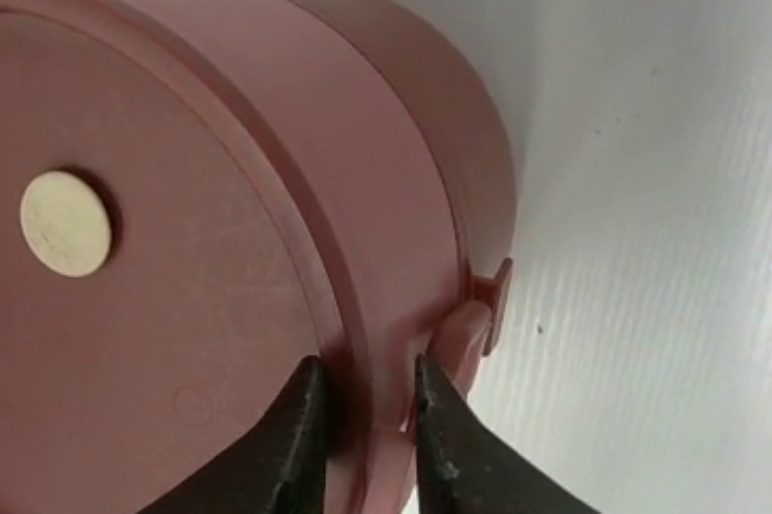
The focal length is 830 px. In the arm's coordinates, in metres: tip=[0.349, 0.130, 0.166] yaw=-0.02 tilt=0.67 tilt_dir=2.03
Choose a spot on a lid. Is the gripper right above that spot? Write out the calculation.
Lid: pixel (47, 288)
Where the gripper would land: (368, 379)
Offset right in the image ≈ -0.069 m
Offset up in the image ≈ 0.011 m
Image right, in the arm's axes = (cos(yaw), sin(yaw)) = (cos(-0.02), sin(-0.02)) = (1.000, -0.020)
Image up, in the arm's axes = (-sin(yaw), cos(yaw)) = (0.020, 1.000)
Move = offset right × image right + offset up × image up = -0.069 × (1.000, -0.020) + 0.011 × (0.020, 1.000) = (-0.069, 0.012) m
Goal = tip + move = (0.349, 0.130) + (-0.069, 0.012) = (0.280, 0.142) m
Length of the move = √((-0.069)² + 0.012²) = 0.070 m
Lined up (within 0.02 m)? 0.070 ≥ 0.02, so no
